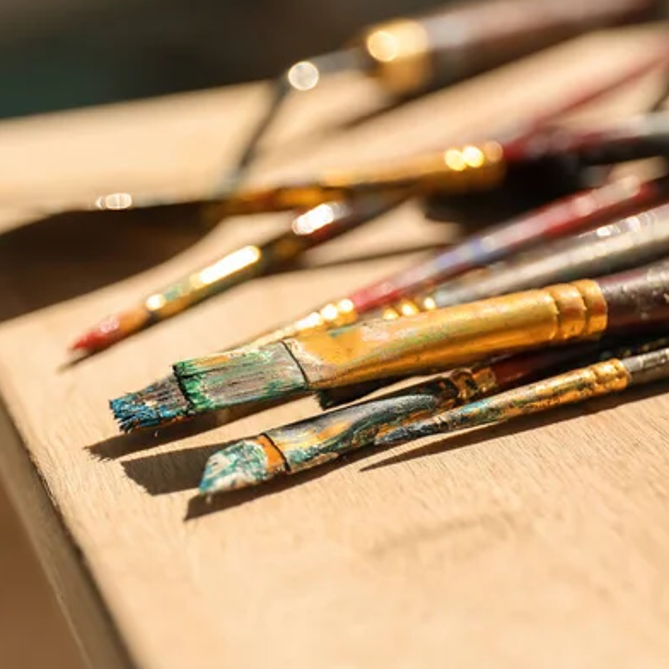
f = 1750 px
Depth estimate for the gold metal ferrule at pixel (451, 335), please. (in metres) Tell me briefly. The camera is 0.234 m from the gold metal ferrule at pixel (451, 335).
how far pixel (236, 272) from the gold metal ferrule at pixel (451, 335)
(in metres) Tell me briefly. approx 0.045 m
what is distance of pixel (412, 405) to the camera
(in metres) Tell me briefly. Around 0.231 m.
